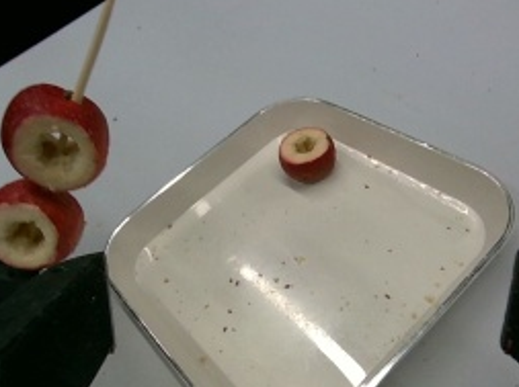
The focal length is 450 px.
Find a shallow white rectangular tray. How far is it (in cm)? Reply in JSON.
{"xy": [286, 281], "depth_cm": 20.4}
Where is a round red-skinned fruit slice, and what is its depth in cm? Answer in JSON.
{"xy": [54, 125], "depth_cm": 13.1}
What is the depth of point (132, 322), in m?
0.22
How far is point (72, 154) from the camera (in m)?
0.14
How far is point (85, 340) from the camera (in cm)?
8.0
